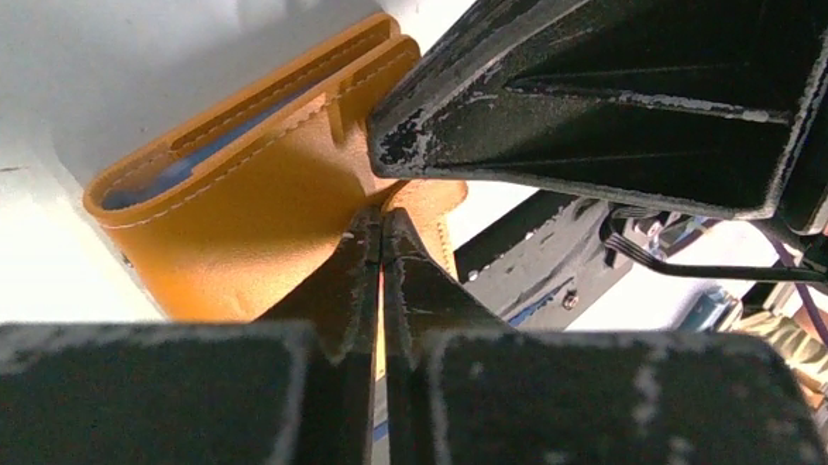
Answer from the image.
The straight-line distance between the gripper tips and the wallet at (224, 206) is 43mm.
